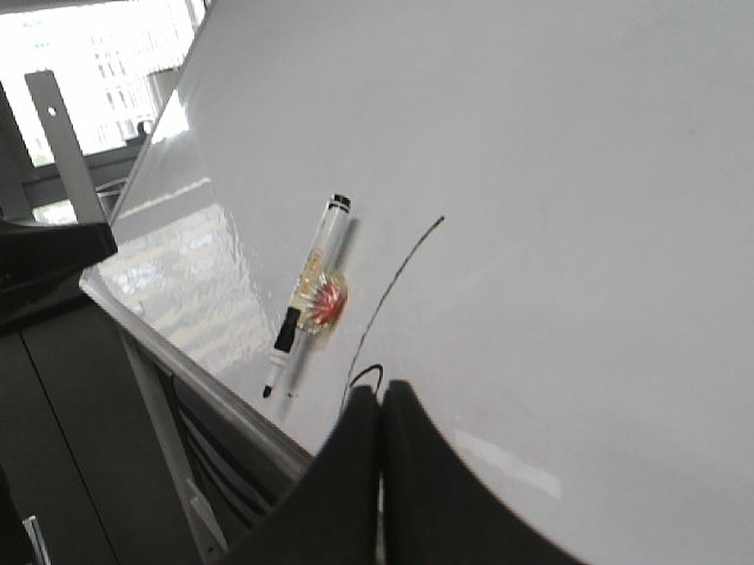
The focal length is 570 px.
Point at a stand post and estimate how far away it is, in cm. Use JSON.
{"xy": [71, 152], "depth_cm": 74.6}
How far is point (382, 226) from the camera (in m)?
0.393
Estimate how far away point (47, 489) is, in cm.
103.0
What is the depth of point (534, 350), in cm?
27.1
